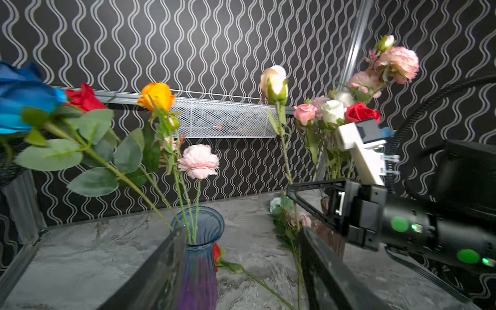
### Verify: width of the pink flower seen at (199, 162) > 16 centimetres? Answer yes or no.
no

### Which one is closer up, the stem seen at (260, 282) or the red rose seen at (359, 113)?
the red rose

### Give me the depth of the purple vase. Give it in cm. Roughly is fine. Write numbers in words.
thirty-four centimetres

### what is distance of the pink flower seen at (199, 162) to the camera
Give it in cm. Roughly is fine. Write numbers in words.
thirty-three centimetres

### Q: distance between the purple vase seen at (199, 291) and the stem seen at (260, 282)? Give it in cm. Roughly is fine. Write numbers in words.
twenty centimetres

